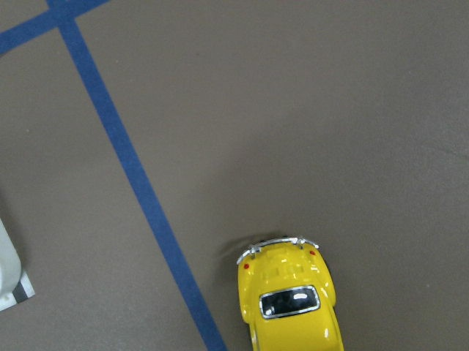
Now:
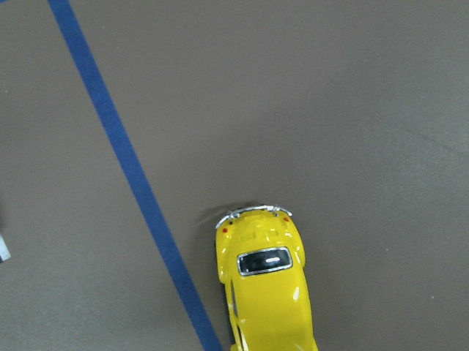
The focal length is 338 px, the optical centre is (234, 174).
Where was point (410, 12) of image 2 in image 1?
[443, 21]
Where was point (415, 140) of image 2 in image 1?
[456, 162]
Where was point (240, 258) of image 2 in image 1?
[263, 298]
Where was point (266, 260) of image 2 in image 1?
[291, 301]
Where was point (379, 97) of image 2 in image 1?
[411, 116]
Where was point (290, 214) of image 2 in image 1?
[317, 246]
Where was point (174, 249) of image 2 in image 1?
[194, 285]
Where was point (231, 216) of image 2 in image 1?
[252, 250]
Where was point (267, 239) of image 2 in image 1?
[292, 276]
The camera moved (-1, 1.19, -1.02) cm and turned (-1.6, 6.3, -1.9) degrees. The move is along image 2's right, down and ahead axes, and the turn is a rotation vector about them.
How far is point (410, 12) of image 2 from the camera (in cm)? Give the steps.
Same point in image 1: (443, 21)
Lens distortion: small
Corrected for the turn = (443, 21) rotated by (1.6, -6.3, 1.9) degrees = (402, 25)
Disparity in y = 25 − 12 = 13 px
Pixels from centre = 25 − 174 = -149 px
Depth = (focal length × move down − pixels from centre × move ahead) / disparity = (338 × 1.19 − (-149) × (-1.02)) / 13 = (402.22 − 151.98) / 13 = 250.24 / 13 = 19.2 cm
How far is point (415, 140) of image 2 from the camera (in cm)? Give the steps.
Same point in image 1: (456, 162)
Lens distortion: small
Corrected for the turn = (456, 162) rotated by (1.6, -6.3, 1.9) degrees = (407, 160)
Disparity in y = 160 − 140 = 20 px
Pixels from centre = 160 − 174 = -14 px
Depth = (focal length × move down − pixels from centre × move ahead) / disparity = (338 × 1.19 − (-14) × (-1.02)) / 20 = (402.22 − 14.28) / 20 = 387.94 / 20 = 19.4 cm
